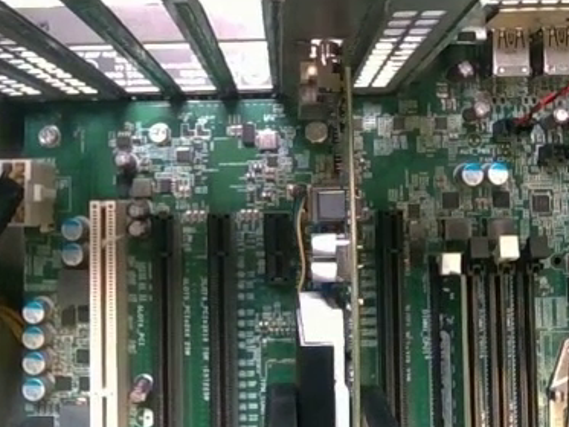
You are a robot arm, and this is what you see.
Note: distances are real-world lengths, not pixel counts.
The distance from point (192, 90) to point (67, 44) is 64 millimetres.
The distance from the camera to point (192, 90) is 215 millimetres.
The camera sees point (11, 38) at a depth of 142 millimetres.
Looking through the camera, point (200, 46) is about 156 millimetres away.
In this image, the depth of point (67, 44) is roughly 156 millimetres.
